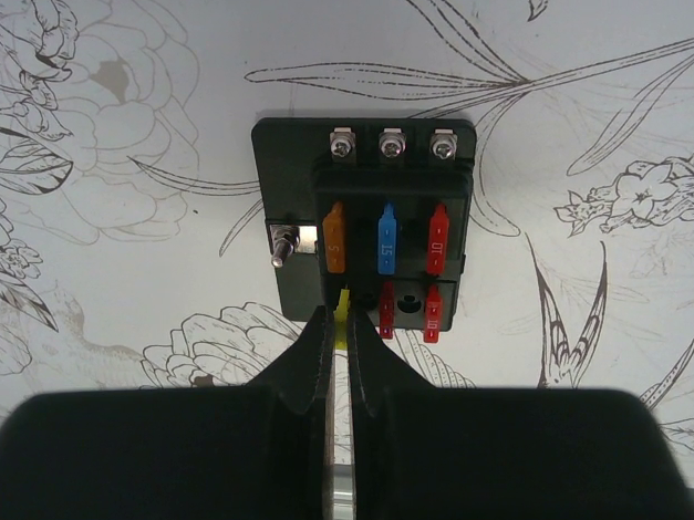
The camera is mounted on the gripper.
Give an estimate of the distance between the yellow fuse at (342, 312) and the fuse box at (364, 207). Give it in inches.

1.3

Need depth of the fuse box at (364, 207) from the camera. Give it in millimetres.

129

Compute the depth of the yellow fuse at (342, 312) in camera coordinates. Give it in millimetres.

136

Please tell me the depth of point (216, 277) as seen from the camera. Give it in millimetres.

184

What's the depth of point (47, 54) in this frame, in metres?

0.138

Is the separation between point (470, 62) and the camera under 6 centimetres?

No

